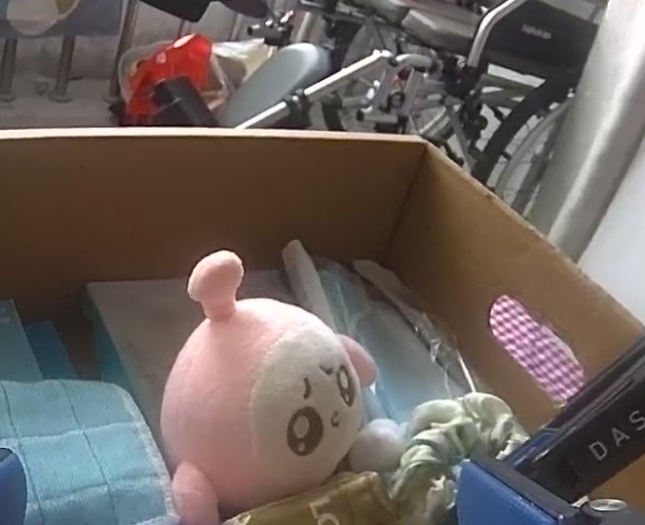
Need depth of point (588, 211) from the camera.
Answer:
1175 millimeters.
Report the depth value at point (76, 259).
Answer:
357 millimeters.
For point (4, 250) and point (268, 24), which is farther from the camera?
Answer:
Point (268, 24).
What's farther from the viewpoint: point (202, 339) or point (555, 374)?
Answer:
Point (555, 374).
Estimate the distance that separates point (462, 302) and point (555, 374).
Answer:
79 millimeters.
